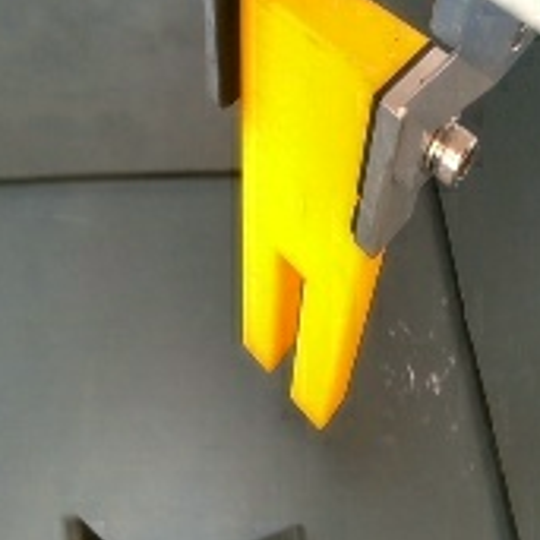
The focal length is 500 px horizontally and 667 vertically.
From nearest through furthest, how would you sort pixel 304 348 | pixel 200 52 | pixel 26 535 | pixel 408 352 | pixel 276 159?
pixel 276 159
pixel 304 348
pixel 26 535
pixel 408 352
pixel 200 52

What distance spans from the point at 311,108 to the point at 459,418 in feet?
0.756

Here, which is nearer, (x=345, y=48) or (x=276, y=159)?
(x=345, y=48)

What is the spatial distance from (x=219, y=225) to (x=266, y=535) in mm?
168

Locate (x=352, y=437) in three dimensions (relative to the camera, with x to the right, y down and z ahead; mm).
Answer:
(50, 77, 306)

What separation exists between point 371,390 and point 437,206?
0.128 meters

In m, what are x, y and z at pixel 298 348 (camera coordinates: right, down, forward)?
(0.012, 0.025, 0.209)

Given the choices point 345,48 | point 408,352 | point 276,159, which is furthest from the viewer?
point 408,352

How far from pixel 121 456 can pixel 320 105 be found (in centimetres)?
23.3

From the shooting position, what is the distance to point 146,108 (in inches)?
14.70

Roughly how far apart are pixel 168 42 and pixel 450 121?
300 millimetres

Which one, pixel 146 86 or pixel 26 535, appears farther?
pixel 146 86

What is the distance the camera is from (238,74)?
0.149m

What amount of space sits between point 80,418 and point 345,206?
0.237 metres

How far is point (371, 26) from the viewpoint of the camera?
0.124 metres

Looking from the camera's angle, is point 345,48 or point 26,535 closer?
point 345,48

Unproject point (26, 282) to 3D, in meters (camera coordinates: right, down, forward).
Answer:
(-0.174, 0.007, 0.353)

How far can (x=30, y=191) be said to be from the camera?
1.272 feet

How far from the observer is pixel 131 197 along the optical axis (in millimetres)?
384

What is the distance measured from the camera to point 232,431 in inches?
12.13

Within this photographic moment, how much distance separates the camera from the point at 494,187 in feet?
1.104

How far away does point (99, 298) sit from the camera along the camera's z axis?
13.68 inches

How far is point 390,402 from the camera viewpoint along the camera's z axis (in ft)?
1.033
